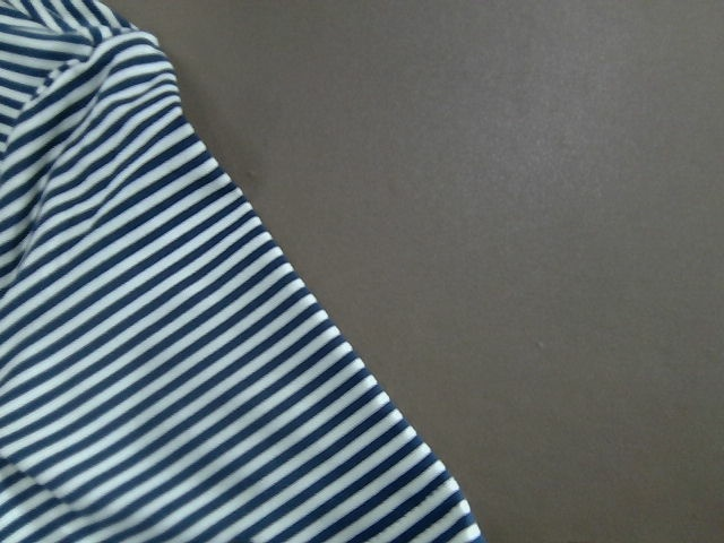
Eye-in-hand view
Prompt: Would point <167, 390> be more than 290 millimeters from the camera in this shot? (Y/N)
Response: N

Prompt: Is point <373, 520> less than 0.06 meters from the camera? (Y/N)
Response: N

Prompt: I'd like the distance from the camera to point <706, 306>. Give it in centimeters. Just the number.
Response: 15.7

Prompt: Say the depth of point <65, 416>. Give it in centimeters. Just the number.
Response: 16.2

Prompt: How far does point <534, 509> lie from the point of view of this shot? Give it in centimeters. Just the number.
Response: 15.1

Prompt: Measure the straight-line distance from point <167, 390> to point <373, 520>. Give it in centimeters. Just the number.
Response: 7.4

